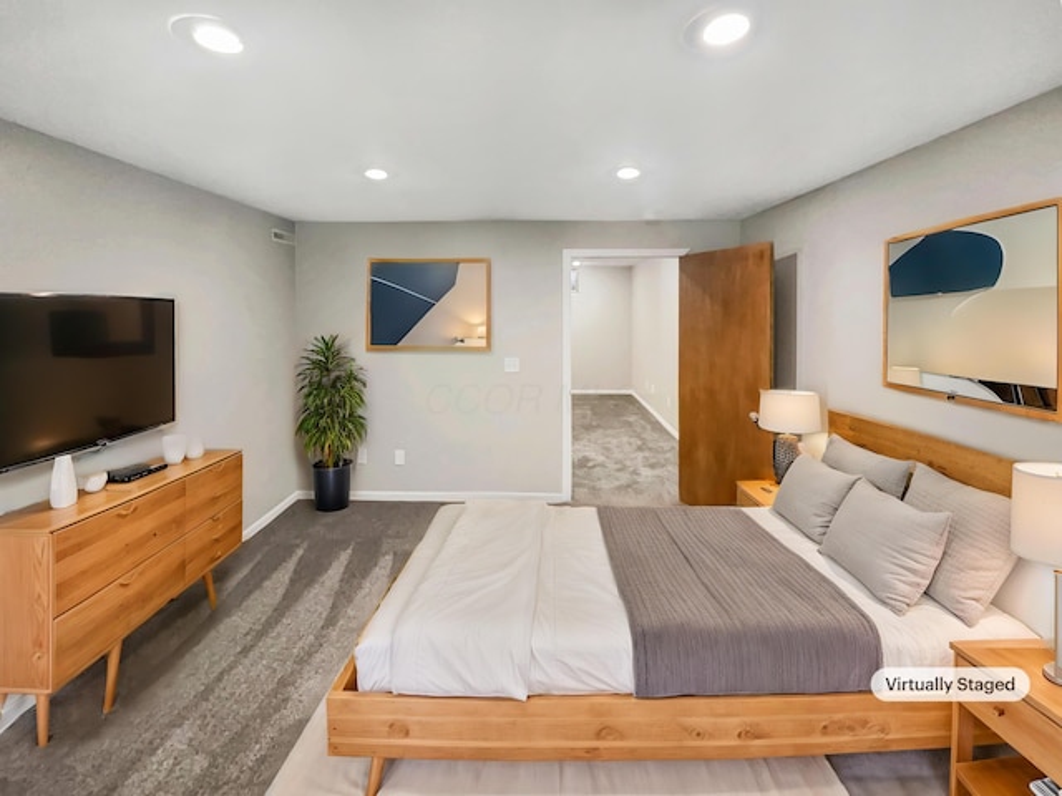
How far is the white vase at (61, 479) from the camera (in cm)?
207.8
